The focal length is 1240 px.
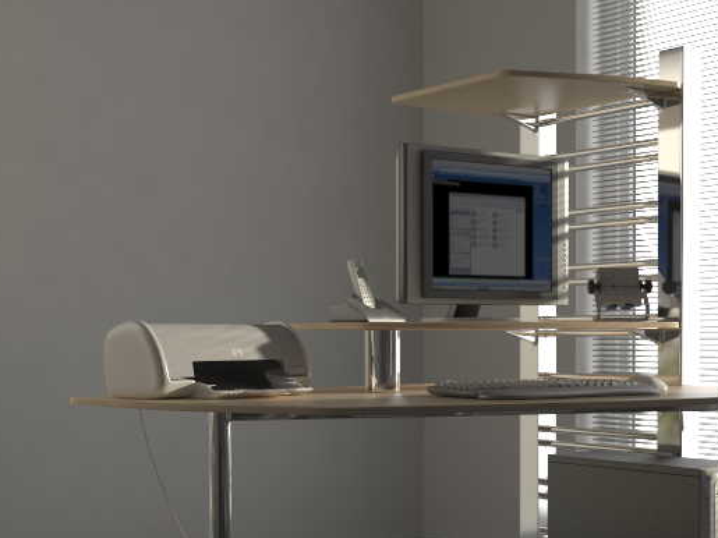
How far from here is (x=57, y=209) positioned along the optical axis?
13.4 ft

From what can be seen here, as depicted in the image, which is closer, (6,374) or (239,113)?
(6,374)

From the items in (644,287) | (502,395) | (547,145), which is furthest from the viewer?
(547,145)

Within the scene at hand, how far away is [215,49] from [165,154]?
45cm

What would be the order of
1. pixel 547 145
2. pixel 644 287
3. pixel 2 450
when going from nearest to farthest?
pixel 644 287 → pixel 547 145 → pixel 2 450

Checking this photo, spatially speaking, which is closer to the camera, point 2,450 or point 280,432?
point 2,450

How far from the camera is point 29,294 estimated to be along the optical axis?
157 inches

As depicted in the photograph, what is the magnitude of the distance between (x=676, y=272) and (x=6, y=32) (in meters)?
2.25

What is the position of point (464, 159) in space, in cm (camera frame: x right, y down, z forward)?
(25, -26, 300)

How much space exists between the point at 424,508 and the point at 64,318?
1.78 meters

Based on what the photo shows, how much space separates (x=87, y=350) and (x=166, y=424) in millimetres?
405

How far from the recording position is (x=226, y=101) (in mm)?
4520

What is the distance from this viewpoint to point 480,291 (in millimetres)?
3014

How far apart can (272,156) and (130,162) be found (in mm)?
602

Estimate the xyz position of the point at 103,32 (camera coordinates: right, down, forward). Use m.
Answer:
(-0.86, -0.80, 4.22)

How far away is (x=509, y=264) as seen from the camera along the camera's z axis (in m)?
3.08

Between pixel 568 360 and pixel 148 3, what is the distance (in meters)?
1.94

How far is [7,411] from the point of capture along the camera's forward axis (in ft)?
12.9

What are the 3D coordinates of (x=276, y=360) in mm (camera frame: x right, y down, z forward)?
(-188, 208, 2808)

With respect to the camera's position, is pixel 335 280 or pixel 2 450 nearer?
pixel 2 450

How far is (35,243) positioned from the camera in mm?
4014

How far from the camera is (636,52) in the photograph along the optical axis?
14.9 feet

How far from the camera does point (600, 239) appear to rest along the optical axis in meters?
4.57
